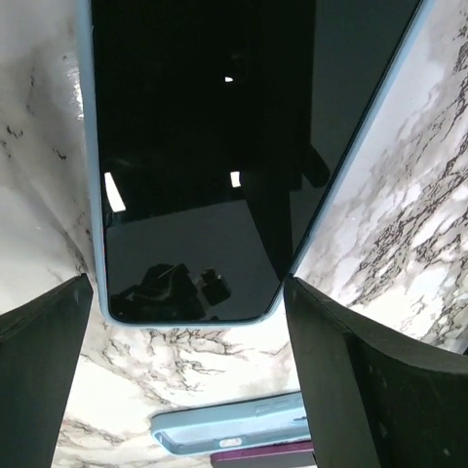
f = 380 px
The left/right gap between the gripper fingers and the light blue phone case at [86, 77] measures 0.8 inches left.
